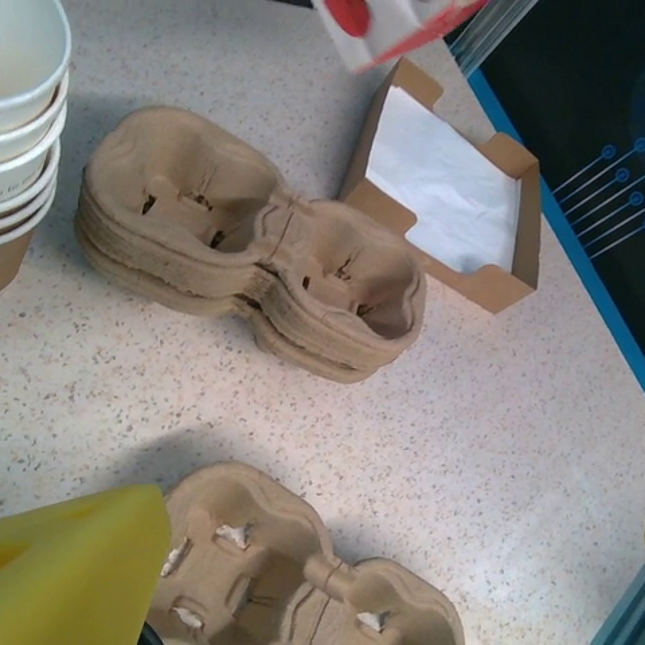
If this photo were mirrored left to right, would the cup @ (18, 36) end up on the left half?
no
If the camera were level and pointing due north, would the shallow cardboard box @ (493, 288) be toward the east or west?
east
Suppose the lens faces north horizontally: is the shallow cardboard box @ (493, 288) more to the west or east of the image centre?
east
